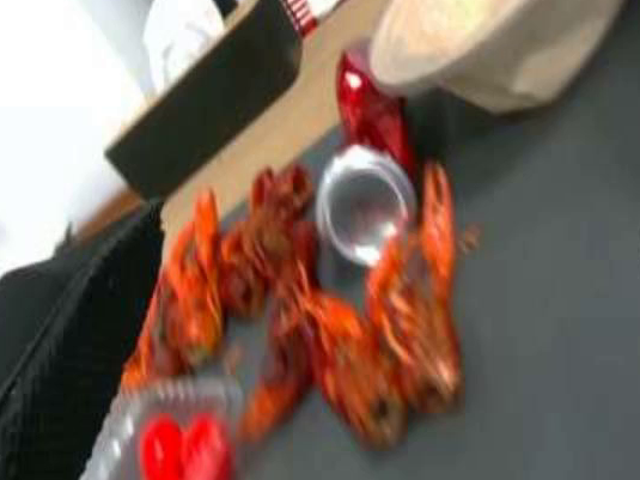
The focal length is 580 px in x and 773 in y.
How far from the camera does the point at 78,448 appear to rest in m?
0.089

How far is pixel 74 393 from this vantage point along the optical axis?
0.087 meters

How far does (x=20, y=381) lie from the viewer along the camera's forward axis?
0.252ft

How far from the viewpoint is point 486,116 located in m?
0.348

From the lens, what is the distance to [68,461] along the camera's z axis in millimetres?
86

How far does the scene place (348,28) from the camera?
65.3 cm
